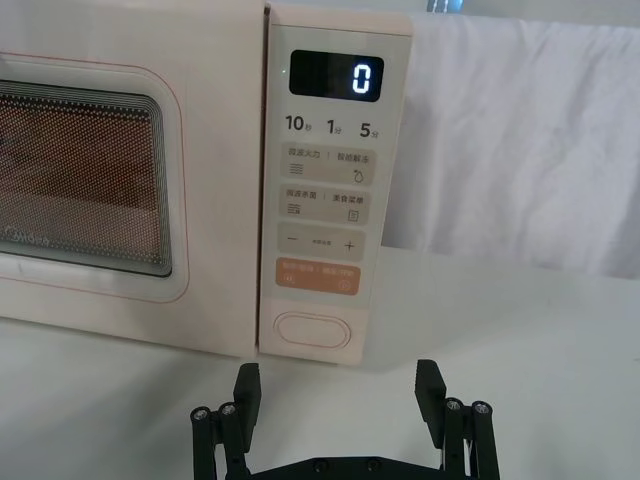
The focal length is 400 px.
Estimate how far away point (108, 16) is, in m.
0.22
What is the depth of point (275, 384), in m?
0.30
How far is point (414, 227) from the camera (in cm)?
62.1
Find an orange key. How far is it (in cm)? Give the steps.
Position in the image: (312, 273)
Endpoints: (276, 271), (359, 281)
Size in the image = sqrt((359 - 276)^2 + (281 - 271)^2) = 84 px
Real size ≈ 5.9 cm
Depth = focal length * real size / size in the image = 400 * 5.9 / 84 = 28.1 cm
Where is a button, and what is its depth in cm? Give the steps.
Position in the image: (312, 331)
Endpoints: (274, 325), (350, 334)
Size in the image = sqrt((350 - 274)^2 + (334 - 325)^2) = 77 px
Real size ≈ 5.8 cm
Depth = focal length * real size / size in the image = 400 * 5.8 / 77 = 30.1 cm
